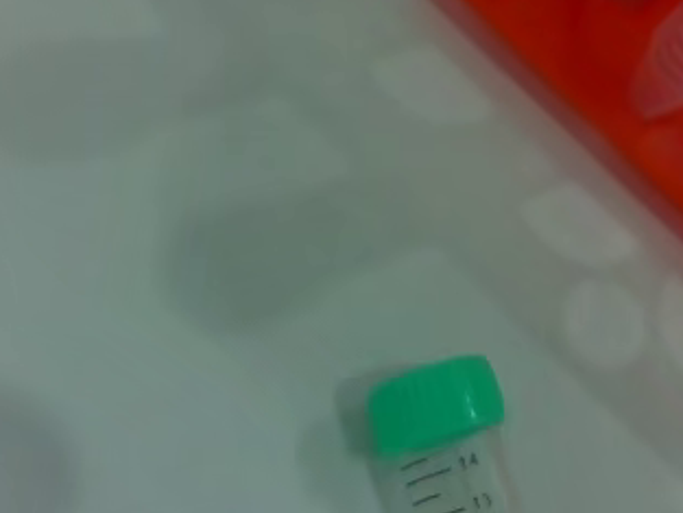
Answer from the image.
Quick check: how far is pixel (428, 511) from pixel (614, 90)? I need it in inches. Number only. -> 3.3
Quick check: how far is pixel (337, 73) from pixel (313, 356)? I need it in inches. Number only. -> 2.0
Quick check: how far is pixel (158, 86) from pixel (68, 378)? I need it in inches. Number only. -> 2.0
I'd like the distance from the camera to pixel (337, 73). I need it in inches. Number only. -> 9.0
